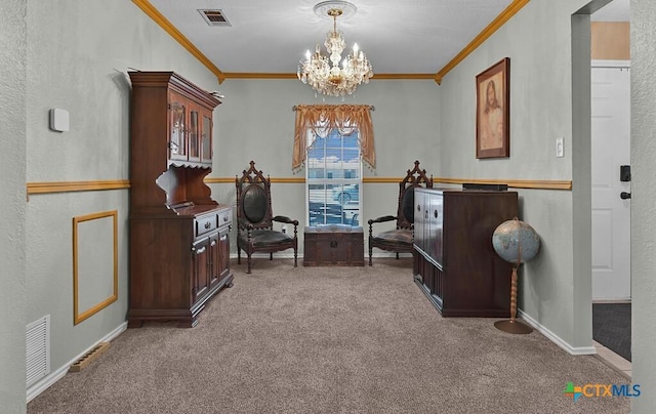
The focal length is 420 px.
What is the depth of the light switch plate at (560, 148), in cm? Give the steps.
Edges: (560, 137), (560, 157)
Physical span ~ 15.0 cm
Apparent span = 157 - 137 = 20 px
Depth = focal length * physical span / apparent span = 420 * 15.0 / 20 = 315.0 cm
